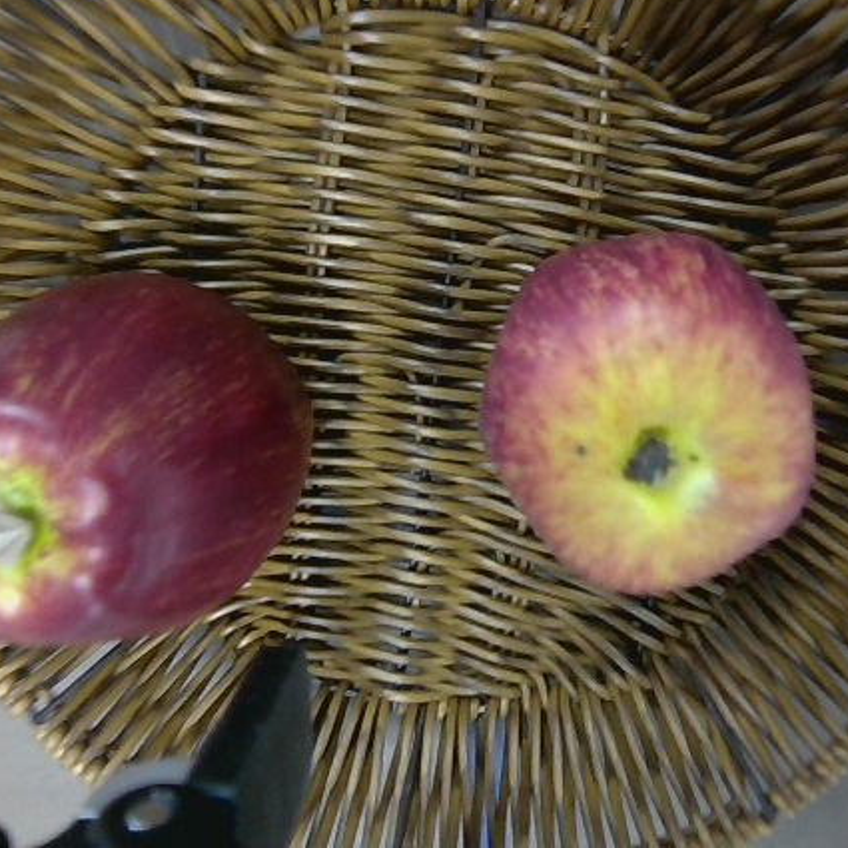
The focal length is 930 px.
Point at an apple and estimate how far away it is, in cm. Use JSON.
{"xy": [651, 414], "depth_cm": 17.8}
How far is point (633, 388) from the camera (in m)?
0.18
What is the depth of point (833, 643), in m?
0.24
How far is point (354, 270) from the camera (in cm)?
24.1
